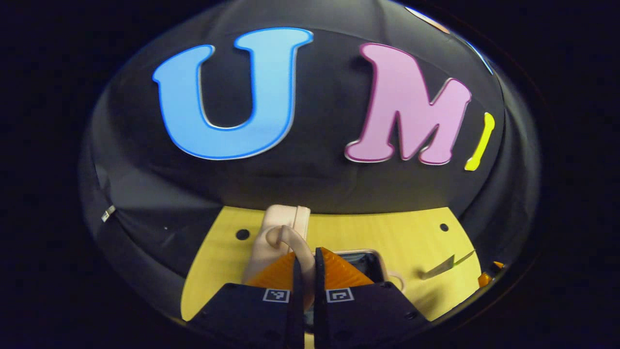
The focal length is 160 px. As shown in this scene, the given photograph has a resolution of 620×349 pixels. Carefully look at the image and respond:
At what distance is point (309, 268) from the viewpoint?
3.77 inches

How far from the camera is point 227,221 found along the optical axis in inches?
20.41

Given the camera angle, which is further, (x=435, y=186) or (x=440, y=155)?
(x=435, y=186)

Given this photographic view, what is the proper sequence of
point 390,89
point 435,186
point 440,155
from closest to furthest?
point 390,89
point 440,155
point 435,186

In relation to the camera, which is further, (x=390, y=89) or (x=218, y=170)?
(x=218, y=170)

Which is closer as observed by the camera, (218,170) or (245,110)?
(245,110)

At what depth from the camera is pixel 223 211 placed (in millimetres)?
557

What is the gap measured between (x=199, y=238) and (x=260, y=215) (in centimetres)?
31.9

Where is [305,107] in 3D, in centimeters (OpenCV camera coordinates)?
(-0.7, -14.1, 25.3)

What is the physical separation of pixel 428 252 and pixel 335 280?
60.9cm

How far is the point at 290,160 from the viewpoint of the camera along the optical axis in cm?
33.7

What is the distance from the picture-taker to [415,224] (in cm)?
53.2

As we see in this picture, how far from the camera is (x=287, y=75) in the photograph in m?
0.206

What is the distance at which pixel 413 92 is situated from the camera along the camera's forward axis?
220 mm

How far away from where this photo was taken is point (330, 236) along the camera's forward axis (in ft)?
1.664

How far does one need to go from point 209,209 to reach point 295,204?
0.364 meters

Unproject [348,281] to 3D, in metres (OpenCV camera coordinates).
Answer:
(0.024, 0.072, 0.073)

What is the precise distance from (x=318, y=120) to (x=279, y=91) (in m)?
0.096

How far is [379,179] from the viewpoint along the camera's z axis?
1.296ft

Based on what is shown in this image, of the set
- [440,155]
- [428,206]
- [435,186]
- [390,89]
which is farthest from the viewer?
[428,206]

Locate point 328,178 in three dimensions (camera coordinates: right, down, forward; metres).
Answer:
(0.047, 0.002, 0.383)

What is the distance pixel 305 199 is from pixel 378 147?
27.1 cm

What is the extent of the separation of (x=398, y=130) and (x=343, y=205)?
32.6 centimetres
